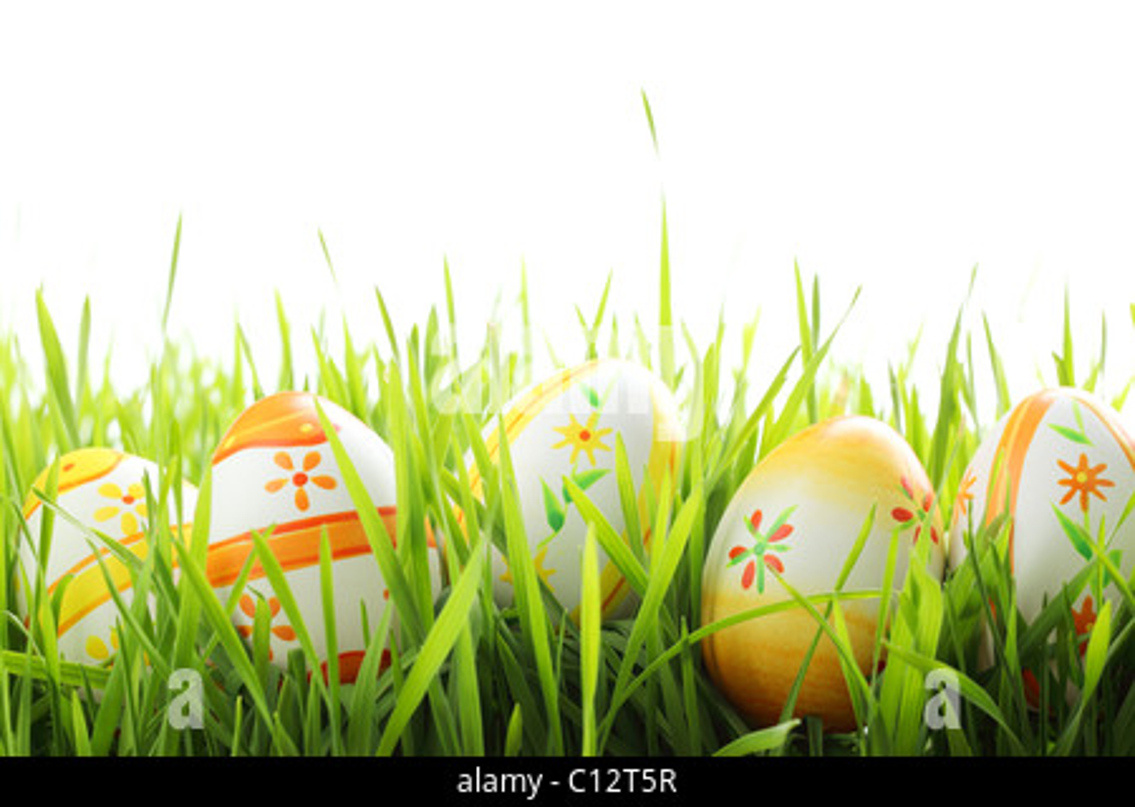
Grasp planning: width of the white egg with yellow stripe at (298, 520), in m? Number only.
0.040
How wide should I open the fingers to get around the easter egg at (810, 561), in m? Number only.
0.041
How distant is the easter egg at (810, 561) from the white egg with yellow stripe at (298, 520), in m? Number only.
0.093
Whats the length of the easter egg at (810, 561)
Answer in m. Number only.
0.058
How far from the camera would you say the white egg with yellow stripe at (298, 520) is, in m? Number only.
0.383
